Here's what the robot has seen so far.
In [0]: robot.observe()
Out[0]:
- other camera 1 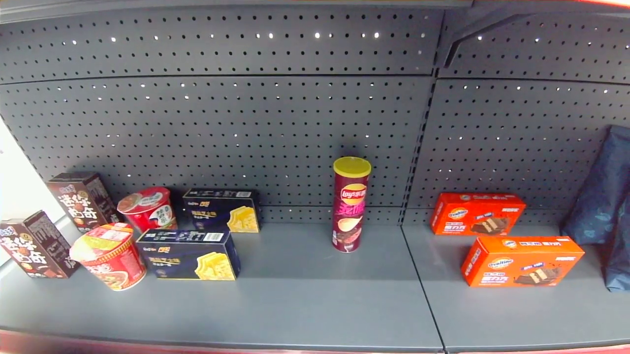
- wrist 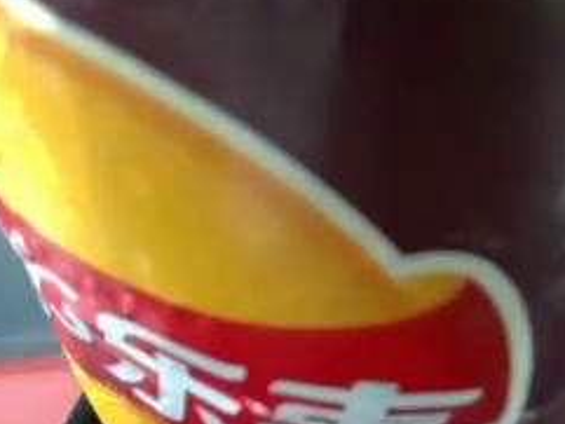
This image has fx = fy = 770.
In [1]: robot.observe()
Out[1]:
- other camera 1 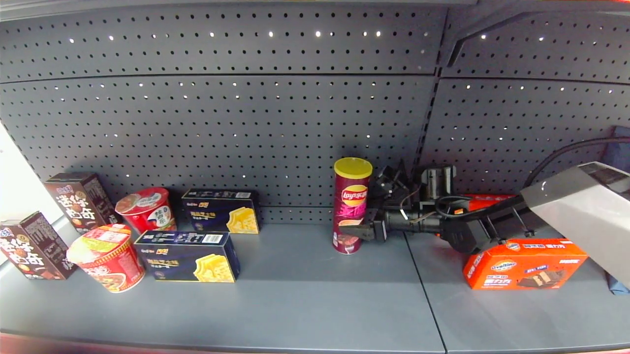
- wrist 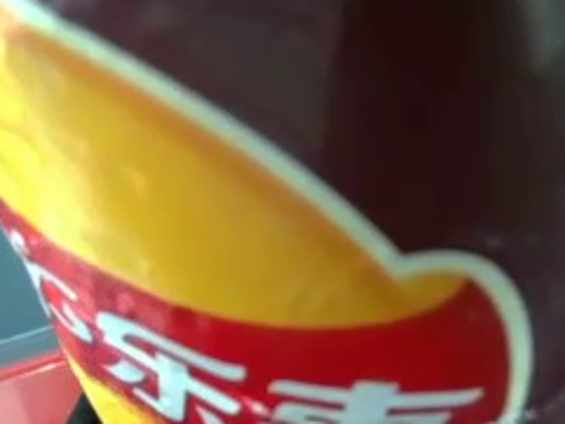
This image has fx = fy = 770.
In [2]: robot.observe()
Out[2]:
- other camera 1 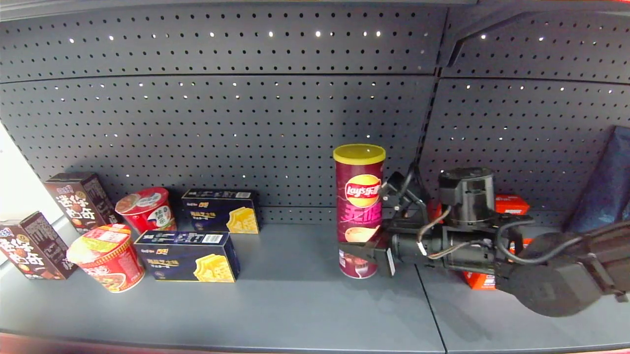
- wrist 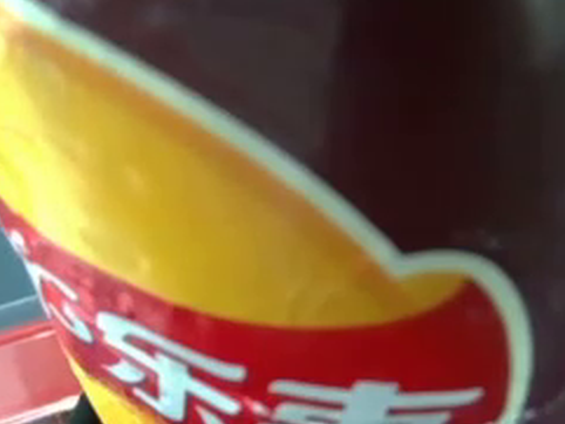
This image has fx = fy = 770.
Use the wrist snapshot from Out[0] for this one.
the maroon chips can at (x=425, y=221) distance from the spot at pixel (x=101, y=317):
1 inch.
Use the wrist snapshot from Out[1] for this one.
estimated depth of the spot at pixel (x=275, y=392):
2 inches.
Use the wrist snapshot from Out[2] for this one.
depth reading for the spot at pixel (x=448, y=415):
2 inches.
